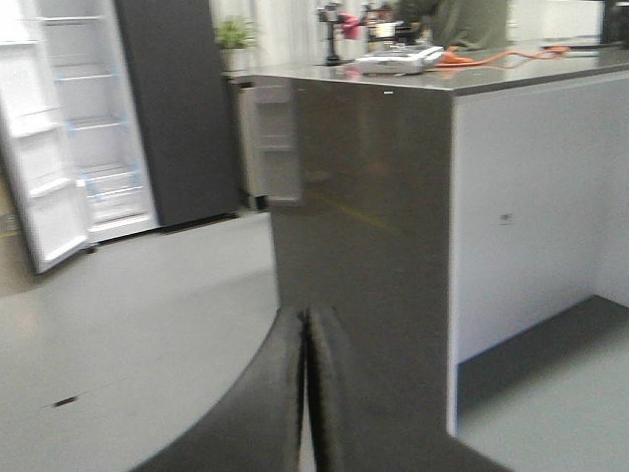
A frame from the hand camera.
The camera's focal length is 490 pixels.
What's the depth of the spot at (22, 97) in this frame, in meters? Looks like 2.102 meters.
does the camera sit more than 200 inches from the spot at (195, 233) No.
